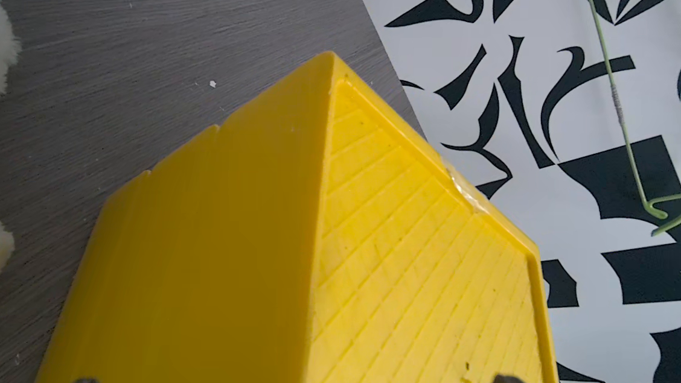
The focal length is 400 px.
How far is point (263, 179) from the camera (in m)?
0.16
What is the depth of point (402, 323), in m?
0.16
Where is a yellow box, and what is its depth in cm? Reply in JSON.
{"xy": [303, 303], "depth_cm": 11.7}
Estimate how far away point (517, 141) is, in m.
0.71
